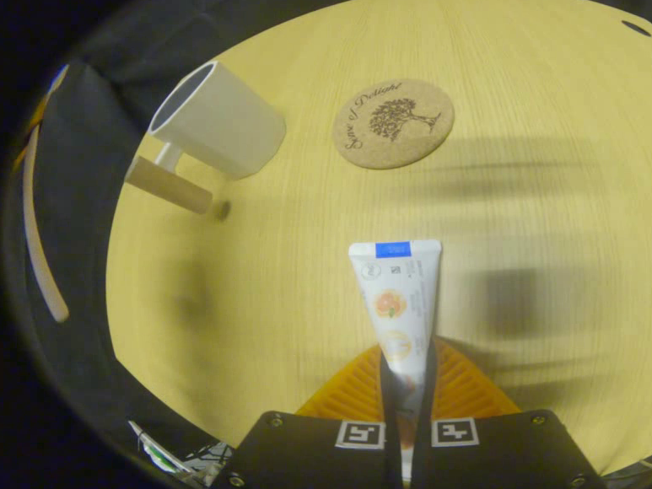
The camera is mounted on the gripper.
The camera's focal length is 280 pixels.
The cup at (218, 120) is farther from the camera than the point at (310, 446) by 10.5 cm.
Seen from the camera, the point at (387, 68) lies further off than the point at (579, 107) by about 8.7 cm.
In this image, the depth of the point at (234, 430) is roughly 20.3 cm.
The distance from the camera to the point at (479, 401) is 7.6 cm.
